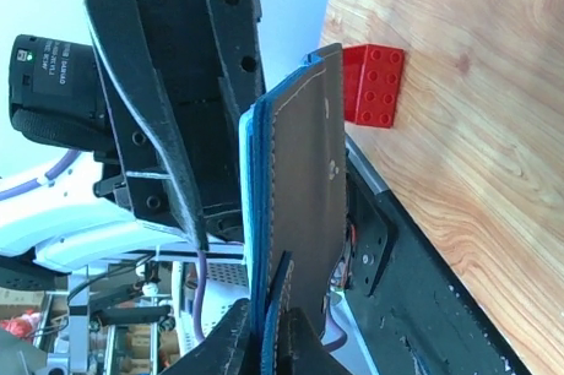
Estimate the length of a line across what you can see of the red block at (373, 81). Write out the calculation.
Physical size: about 6.3 cm
Edge pixels: (373, 44), (373, 125)
Size in pixels = 125 - 44 = 81 px
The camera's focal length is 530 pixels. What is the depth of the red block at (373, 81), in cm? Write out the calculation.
Distance from the camera = focal length * physical size / size in pixels = 530 * 6.3 / 81 = 41.2 cm
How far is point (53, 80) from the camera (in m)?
0.295
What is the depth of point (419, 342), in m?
0.377
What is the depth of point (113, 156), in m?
0.353
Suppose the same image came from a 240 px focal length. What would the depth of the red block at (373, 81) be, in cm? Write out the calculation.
Distance from the camera = focal length * physical size / size in pixels = 240 * 6.3 / 81 = 18.7 cm
